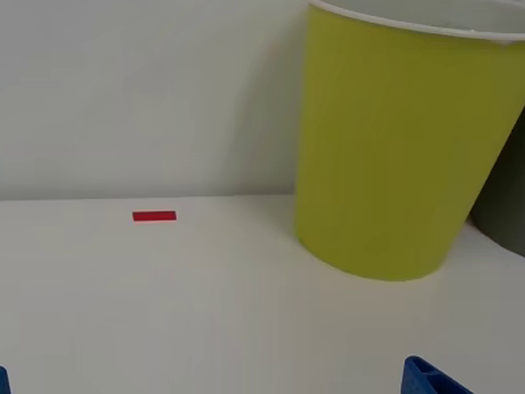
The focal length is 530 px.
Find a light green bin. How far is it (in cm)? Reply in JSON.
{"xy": [405, 158], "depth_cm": 41.7}
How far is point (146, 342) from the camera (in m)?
0.41
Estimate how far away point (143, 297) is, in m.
0.45
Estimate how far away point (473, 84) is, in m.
0.37
